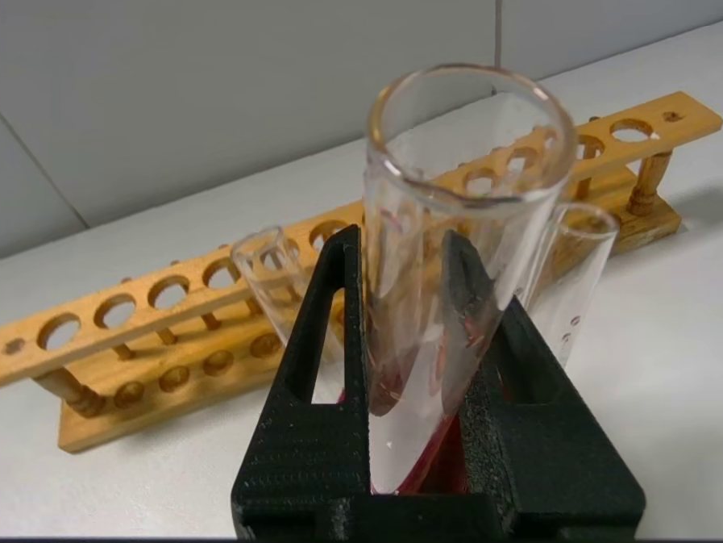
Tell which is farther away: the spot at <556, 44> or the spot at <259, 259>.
the spot at <556, 44>

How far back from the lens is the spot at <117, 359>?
approx. 13.4 inches

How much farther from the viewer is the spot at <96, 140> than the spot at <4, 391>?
approx. 2.4 inches

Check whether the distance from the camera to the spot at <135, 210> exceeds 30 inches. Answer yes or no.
no

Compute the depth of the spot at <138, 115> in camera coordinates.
approx. 16.3 inches

